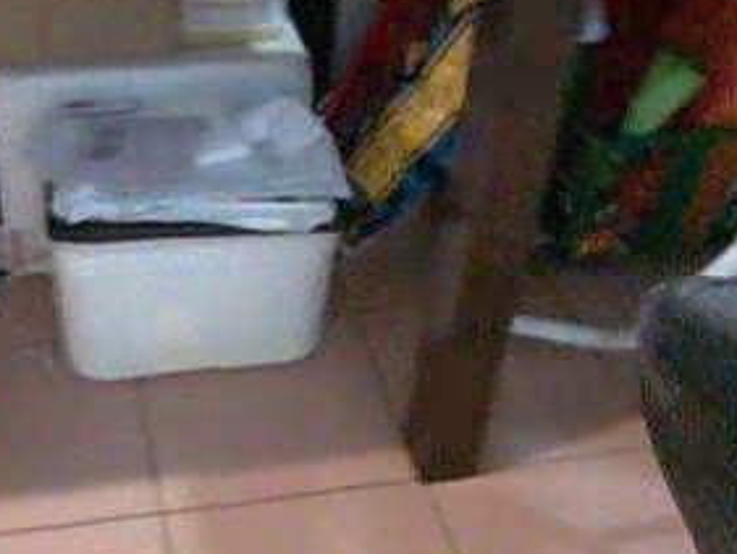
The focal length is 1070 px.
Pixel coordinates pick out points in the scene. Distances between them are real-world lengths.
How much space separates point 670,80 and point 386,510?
575mm

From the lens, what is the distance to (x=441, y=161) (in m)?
1.268

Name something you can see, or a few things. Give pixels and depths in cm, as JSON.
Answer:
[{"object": "white lidded plastic bin", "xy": [184, 250], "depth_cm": 108.3}]

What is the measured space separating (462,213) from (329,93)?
0.522m

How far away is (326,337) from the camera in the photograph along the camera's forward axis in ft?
4.272

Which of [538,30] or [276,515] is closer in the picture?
[538,30]

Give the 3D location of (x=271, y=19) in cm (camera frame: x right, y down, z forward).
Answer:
(-12.0, -31.7, 129.1)

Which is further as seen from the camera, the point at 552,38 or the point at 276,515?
the point at 276,515

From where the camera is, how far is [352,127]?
136.9cm

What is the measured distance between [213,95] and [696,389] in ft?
3.767

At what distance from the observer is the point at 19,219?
1266 millimetres

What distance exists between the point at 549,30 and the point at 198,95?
0.494 metres

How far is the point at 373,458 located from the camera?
3.793 feet

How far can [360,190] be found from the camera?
131.9cm

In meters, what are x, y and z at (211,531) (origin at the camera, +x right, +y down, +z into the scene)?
(-0.158, 0.253, 1.056)

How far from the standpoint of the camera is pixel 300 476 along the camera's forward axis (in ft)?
3.688

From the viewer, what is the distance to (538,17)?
32.62 inches
